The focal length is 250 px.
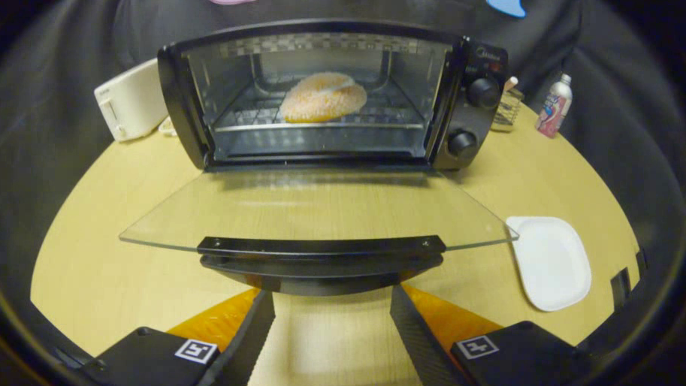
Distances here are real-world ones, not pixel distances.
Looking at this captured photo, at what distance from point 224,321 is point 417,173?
251 mm

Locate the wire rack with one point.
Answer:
(376, 113)

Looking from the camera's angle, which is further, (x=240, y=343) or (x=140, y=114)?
(x=140, y=114)

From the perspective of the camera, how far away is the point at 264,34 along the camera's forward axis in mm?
152

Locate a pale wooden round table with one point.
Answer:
(98,268)

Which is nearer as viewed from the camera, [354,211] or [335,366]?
[335,366]

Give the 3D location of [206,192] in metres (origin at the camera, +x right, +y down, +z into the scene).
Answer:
(-0.167, -0.001, 0.270)

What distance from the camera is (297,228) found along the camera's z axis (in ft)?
0.784

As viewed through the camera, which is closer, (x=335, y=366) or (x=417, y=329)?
(x=417, y=329)

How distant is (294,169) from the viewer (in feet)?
0.847

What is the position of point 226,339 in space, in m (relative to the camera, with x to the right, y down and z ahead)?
(-0.049, 0.070, 0.077)

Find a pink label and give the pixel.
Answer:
(554, 106)

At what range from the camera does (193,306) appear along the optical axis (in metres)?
0.171

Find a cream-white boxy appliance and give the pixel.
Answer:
(131, 101)

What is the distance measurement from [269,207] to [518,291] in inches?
11.16

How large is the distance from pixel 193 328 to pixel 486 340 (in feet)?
0.404

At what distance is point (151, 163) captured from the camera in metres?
0.317

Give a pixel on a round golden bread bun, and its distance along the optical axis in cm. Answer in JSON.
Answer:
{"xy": [321, 98], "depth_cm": 22.4}

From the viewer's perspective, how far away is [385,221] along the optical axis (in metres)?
0.247

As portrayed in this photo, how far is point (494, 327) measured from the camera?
78 mm

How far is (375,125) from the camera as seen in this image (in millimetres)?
255

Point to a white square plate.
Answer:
(551,262)

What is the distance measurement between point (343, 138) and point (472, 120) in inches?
5.72
